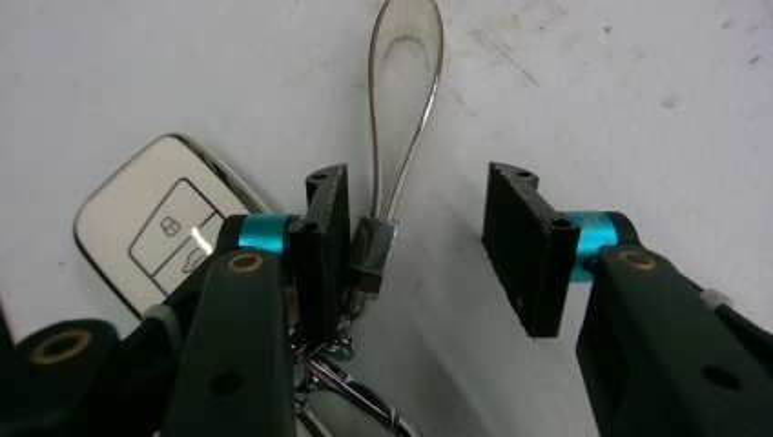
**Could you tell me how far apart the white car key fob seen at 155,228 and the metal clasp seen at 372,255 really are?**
6.1 cm

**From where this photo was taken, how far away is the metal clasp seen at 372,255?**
9.2 cm

